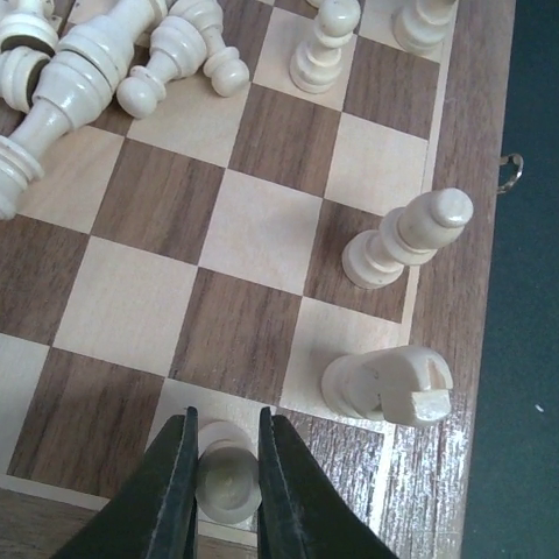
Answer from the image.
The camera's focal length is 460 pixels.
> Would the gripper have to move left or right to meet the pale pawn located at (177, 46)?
Left.
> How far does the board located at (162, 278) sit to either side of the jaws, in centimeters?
Left: 1.9 cm.
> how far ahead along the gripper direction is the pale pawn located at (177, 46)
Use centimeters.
6.6 cm.
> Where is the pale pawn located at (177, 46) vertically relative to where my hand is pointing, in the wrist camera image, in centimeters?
Up: 7.6 cm.
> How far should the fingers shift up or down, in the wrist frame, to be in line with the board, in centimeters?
Up: 1.9 cm.
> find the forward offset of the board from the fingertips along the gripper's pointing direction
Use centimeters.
3.8 cm.
